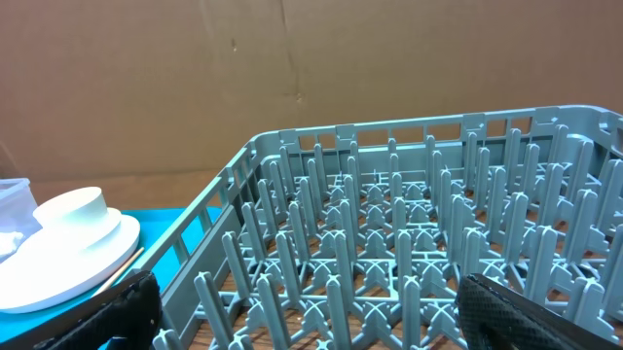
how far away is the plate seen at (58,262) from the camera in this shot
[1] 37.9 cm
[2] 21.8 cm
1
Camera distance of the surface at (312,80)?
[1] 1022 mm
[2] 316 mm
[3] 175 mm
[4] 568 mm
4
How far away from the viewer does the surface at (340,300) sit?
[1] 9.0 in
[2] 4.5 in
1
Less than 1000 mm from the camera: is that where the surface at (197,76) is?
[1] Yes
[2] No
1
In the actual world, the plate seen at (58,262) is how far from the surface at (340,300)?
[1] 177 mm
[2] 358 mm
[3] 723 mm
2
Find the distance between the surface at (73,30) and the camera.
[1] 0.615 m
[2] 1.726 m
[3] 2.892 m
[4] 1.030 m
1
